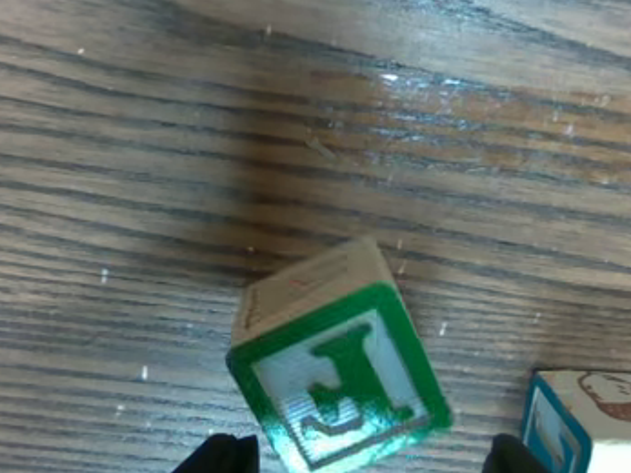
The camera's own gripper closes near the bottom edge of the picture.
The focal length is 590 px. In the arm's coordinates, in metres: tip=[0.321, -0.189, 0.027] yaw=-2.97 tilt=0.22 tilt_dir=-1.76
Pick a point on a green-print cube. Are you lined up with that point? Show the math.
Green-print cube: pixel (324, 359)
Spot straight below the gripper: (342, 466)
Gap right in the image ≈ -0.003 m
Gap up in the image ≈ 0.018 m
Image right, in the arm's axes = (cos(yaw), sin(yaw)) = (cos(-2.97), sin(-2.97)) = (-0.985, -0.171)
Image up, in the arm's axes = (-sin(yaw), cos(yaw)) = (0.171, -0.985)
Move = gap right × image right + gap up × image up = -0.003 × (-0.985, -0.171) + 0.018 × (0.171, -0.985) = (0.006, -0.017) m
Target = tip + move = (0.321, -0.189) + (0.006, -0.017) = (0.327, -0.206) m
Length of the move = √(0.006² + (-0.017)²) = 0.018 m
Lined up (within 0.02 m)? 0.018 < 0.02, so yes
